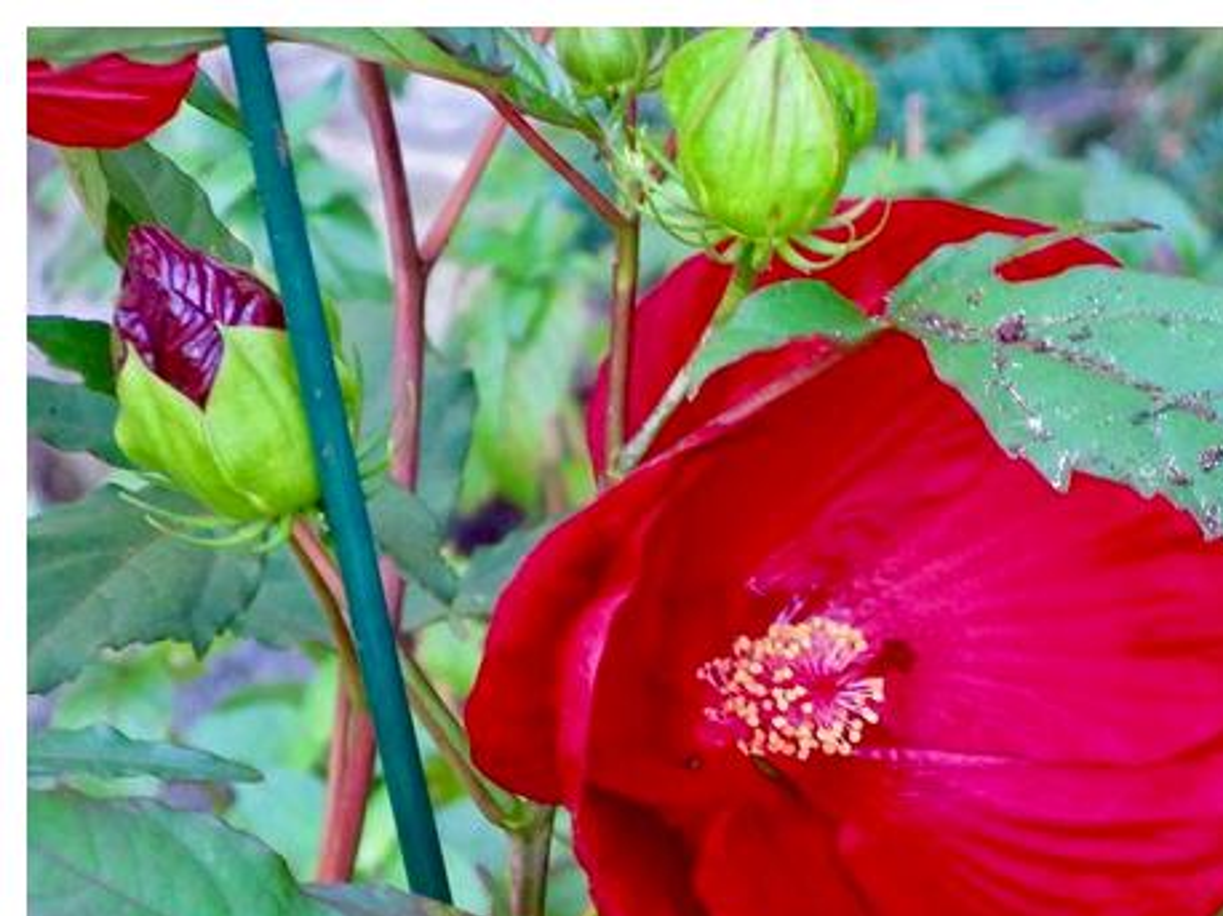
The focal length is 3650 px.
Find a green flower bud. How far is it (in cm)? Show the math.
Location: (212, 383)
Edge pixels: (142, 228), (271, 519)
Apparent size = sqrt((271 - 142)^2 + (519 - 228)^2) = 318 px
Actual size: about 7.3 cm
Depth = focal length * actual size / apparent size = 3650 * 7.3 / 318 = 83.8 cm
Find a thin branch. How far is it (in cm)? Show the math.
Location: (399, 281)
Edge pixels: (377, 68), (399, 612)
Apparent size = sqrt((399 - 377)^2 + (612 - 68)^2) = 544 px
Actual size: about 14.0 cm
Depth = focal length * actual size / apparent size = 3650 * 14.0 / 544 = 93.9 cm
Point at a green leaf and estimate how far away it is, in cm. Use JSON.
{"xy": [1202, 412], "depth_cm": 81.9}
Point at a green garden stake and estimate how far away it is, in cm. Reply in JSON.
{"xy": [345, 511], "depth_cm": 84.8}
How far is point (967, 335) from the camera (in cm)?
82.8
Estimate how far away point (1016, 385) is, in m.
0.819
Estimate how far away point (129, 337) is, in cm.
84.2
